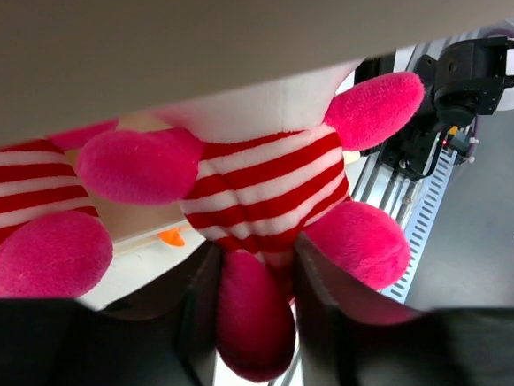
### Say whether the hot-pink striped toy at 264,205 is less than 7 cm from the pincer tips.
yes

